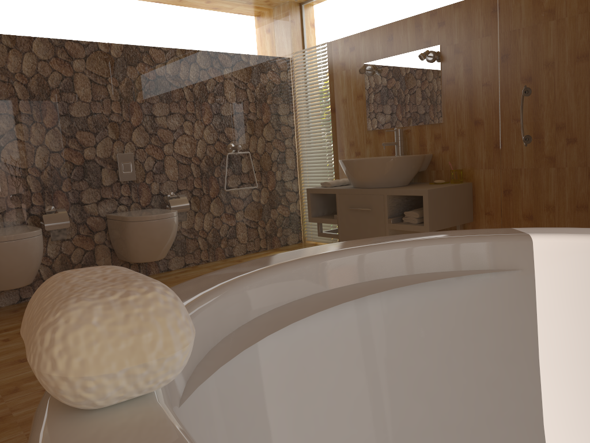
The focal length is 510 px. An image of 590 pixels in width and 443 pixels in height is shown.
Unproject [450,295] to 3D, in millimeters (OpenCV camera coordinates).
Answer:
(252, 119, 828)

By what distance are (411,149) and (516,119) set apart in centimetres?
138

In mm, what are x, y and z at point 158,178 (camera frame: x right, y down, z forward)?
(-1038, -327, 3894)

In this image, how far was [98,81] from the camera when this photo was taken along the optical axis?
3.57 m

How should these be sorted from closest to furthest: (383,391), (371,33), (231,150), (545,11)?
(383,391) < (545,11) < (371,33) < (231,150)

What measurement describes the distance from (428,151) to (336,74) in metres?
1.12

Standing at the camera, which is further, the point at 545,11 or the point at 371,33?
the point at 371,33

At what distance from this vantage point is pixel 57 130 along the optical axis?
3.42 meters

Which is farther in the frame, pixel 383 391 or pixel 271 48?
pixel 271 48

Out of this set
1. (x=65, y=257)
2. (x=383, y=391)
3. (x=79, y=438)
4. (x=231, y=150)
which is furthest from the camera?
(x=231, y=150)

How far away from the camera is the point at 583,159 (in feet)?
8.01

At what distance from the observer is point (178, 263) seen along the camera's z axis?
404 cm

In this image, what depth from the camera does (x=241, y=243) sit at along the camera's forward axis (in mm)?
4410

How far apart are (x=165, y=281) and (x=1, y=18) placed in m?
1.98

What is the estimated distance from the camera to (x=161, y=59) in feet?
12.6

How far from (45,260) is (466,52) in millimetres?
3108

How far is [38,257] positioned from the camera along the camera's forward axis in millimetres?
3009

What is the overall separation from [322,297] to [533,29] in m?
2.19

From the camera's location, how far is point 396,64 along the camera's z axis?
3780 millimetres

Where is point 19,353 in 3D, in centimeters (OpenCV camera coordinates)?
(-131, 62, 243)

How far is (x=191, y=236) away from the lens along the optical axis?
410cm

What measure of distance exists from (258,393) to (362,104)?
3682mm

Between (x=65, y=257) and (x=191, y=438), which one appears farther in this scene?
(x=65, y=257)
